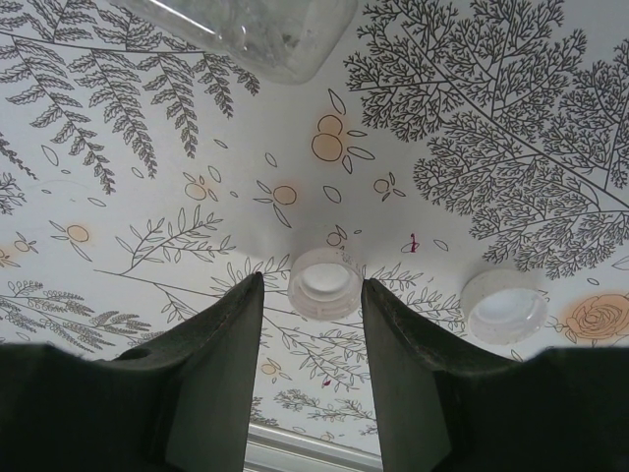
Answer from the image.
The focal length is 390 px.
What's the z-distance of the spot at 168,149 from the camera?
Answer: 13.8 centimeters
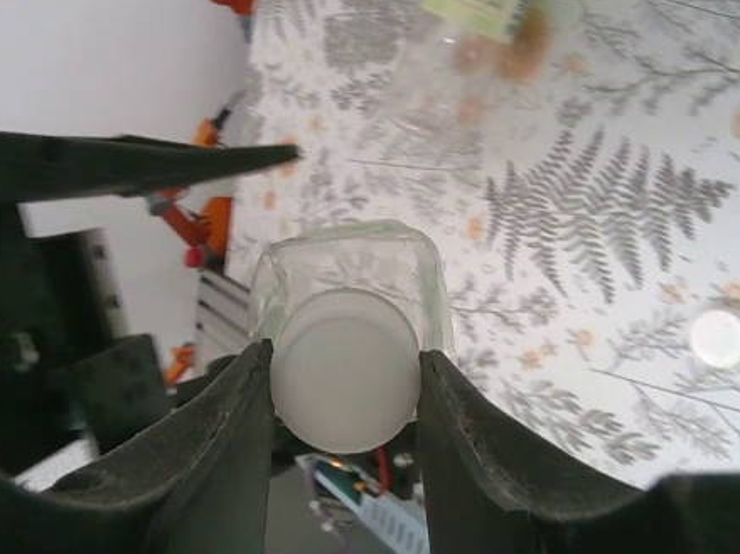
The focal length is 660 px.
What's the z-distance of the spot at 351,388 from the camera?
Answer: 13.9 centimeters
